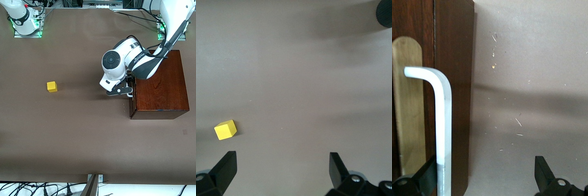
claw tip to the white bar handle at (443, 122) distance (mm) = 68
